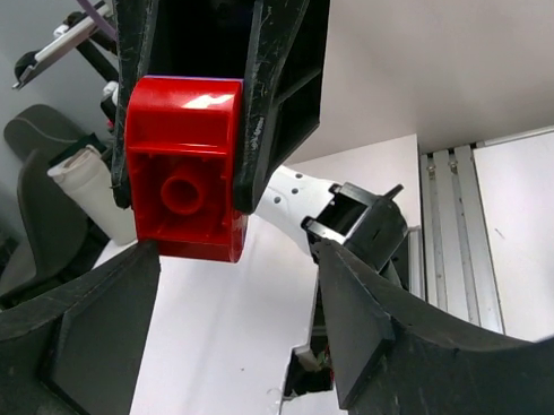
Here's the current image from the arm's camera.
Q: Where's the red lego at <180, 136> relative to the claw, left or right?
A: left
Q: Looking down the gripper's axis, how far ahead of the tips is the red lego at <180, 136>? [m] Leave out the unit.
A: 0.015
